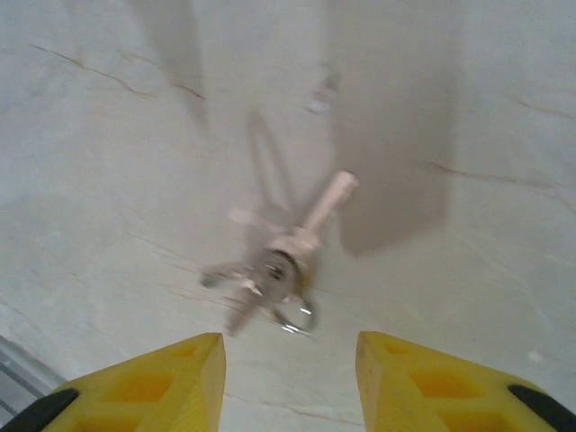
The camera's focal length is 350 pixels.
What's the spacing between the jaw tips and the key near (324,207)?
4.0 cm
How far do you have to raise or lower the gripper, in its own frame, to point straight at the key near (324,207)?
up: 3.1 cm
